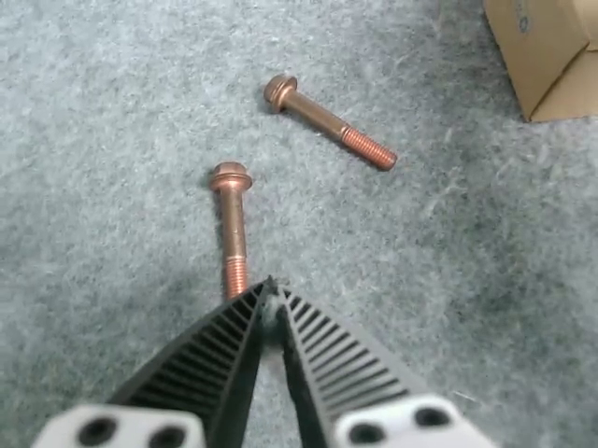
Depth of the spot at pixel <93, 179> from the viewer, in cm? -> 22
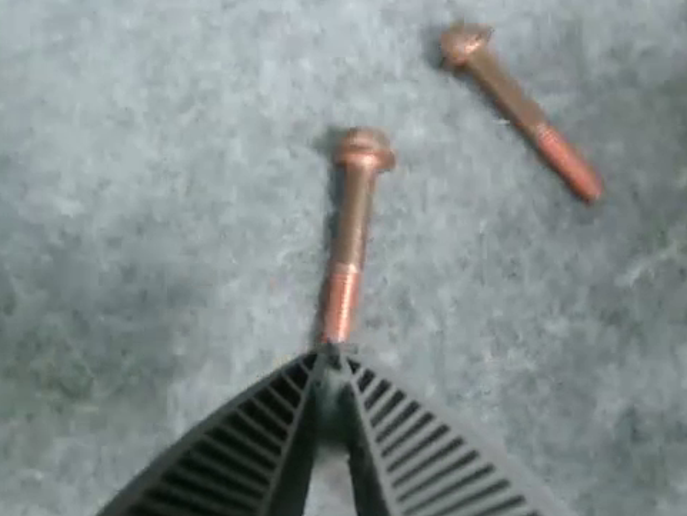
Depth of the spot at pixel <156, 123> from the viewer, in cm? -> 22
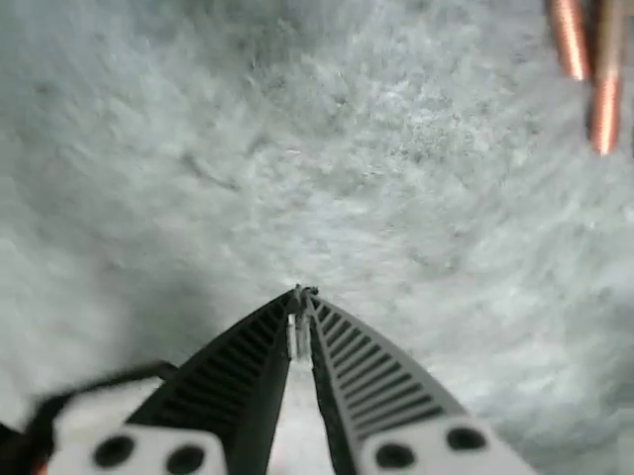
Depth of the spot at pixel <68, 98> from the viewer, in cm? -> 17
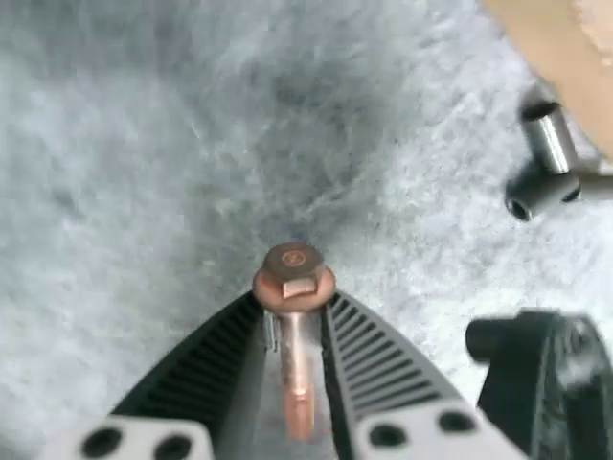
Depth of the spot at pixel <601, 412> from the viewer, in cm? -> 14
